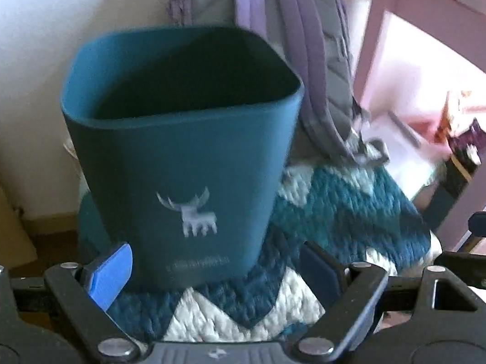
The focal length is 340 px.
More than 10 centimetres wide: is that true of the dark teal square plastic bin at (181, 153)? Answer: yes
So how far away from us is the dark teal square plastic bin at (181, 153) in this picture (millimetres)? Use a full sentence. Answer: The estimated depth of the dark teal square plastic bin at (181, 153) from the camera is 270 millimetres.
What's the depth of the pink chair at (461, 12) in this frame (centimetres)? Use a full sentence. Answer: Measured from the camera, the pink chair at (461, 12) is 46.9 centimetres away.
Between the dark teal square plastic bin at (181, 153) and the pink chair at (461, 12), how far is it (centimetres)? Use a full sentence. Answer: A straight line from the pink chair at (461, 12) to the dark teal square plastic bin at (181, 153) would be 59.0 centimetres long.
